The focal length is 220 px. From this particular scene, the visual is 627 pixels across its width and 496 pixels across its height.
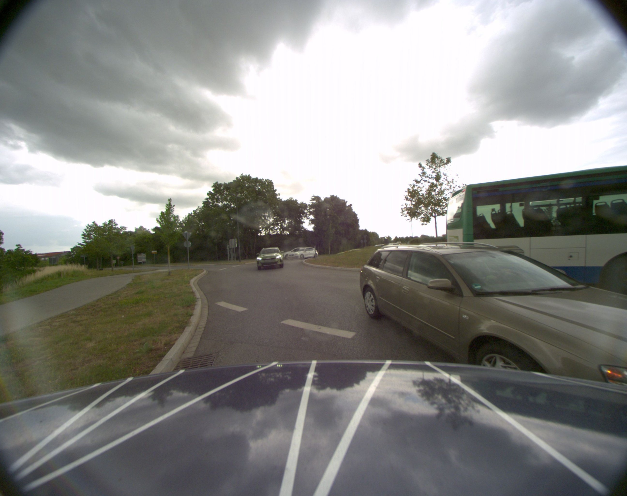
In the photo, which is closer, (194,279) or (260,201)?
(194,279)

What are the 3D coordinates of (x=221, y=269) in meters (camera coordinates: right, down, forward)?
(-8.21, 1.71, 19.30)

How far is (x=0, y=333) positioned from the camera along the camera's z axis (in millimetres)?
4857

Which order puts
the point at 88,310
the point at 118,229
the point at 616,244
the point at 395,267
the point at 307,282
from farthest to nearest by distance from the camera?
the point at 118,229
the point at 307,282
the point at 88,310
the point at 616,244
the point at 395,267

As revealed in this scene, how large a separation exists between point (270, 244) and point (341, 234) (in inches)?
722

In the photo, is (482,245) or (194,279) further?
(194,279)

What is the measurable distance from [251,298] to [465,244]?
6593mm

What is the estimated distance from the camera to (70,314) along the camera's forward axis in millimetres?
6277

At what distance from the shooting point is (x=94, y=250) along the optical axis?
28830mm

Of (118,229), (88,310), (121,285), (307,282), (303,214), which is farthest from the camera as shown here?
(303,214)

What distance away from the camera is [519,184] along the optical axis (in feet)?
18.3

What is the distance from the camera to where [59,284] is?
1410 centimetres

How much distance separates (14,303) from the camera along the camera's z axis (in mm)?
8853

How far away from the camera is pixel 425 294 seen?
3354mm

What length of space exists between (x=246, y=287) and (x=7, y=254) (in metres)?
28.5

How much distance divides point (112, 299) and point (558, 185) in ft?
44.9

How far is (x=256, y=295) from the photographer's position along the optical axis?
7849 millimetres

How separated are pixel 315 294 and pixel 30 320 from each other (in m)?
7.71

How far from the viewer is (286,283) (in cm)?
980

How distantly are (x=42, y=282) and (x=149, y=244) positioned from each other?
180 ft

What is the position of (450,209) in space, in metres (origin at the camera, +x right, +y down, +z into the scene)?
(3.75, -1.13, 6.09)

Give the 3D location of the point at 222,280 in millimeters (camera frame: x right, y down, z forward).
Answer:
(-5060, 1660, 12134)

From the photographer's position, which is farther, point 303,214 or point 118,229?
point 303,214
